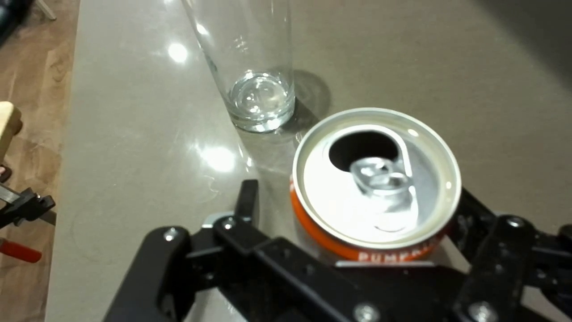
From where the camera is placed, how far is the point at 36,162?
4.781 feet

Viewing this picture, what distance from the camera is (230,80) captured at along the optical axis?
0.784 feet

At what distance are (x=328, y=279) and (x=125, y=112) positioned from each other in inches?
11.81

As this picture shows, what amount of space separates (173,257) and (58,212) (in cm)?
22.6

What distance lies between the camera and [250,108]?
26.3cm

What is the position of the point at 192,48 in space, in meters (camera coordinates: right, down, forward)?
(-0.105, -0.125, 0.362)

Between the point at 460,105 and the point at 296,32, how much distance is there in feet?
0.61

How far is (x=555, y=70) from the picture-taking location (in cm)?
29.9

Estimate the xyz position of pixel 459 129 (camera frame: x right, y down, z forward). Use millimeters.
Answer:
(143, -26, 273)

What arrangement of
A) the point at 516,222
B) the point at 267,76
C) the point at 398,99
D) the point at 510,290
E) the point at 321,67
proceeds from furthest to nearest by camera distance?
the point at 321,67 > the point at 398,99 > the point at 267,76 > the point at 516,222 > the point at 510,290

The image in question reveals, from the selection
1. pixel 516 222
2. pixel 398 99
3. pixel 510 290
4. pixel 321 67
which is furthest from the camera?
pixel 321 67

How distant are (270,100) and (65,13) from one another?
97.42 inches

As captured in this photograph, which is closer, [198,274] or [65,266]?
[198,274]

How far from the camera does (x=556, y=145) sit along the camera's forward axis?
25.7cm

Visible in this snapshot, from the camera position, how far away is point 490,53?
12.52 inches

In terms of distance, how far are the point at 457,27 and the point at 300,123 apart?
203 mm

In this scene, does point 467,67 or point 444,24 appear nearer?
point 467,67

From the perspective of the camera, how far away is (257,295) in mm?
99

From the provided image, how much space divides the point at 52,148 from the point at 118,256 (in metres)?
1.57

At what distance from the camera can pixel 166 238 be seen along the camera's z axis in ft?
0.34

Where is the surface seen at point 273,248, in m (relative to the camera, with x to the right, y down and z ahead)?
(-0.004, 0.025, 0.093)

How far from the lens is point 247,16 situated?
0.640 feet

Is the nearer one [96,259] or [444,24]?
[96,259]
